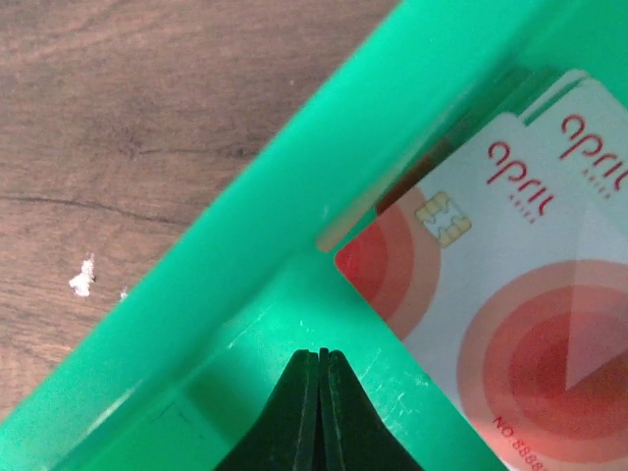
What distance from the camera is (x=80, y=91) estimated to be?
0.129 metres

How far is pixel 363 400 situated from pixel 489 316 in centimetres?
4.1

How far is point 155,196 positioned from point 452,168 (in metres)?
0.094

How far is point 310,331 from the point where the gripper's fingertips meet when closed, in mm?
23

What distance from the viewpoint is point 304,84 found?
0.383ft

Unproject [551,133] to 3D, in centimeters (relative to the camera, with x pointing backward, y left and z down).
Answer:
(-8.4, -5.3, -2.3)

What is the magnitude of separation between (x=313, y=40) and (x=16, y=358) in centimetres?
15.5

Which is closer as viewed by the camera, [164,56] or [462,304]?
[462,304]

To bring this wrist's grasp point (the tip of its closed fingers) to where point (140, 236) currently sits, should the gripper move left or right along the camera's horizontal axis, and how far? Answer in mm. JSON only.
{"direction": "left", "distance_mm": 60}

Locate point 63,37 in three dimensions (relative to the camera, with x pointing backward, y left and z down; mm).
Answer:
(-129, 85, -67)

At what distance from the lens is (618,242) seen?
8.4 cm

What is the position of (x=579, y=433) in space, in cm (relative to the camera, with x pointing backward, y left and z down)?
(-8.8, -6.2, 4.6)

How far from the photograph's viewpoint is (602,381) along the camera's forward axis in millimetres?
87

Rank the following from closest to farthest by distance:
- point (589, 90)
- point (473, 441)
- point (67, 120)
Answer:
point (589, 90) < point (473, 441) < point (67, 120)

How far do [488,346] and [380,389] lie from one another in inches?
1.40

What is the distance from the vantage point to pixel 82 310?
13.5 centimetres

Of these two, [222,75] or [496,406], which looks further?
[222,75]

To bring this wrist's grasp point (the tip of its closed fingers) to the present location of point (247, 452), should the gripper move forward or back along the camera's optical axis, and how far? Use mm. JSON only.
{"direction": "back", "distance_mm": 42}

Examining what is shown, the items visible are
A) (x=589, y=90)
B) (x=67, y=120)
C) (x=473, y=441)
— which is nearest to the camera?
(x=589, y=90)

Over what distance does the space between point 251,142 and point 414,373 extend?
0.279 feet

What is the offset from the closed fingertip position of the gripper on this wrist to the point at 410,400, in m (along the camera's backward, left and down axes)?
(-0.015, -0.027, 0.014)

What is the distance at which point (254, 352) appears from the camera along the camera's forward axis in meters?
0.119

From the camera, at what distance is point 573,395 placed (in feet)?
0.288

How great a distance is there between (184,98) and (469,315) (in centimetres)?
10.6

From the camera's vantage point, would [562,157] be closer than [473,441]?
Yes

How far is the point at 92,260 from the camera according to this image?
0.133 metres

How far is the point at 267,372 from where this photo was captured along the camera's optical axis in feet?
0.391
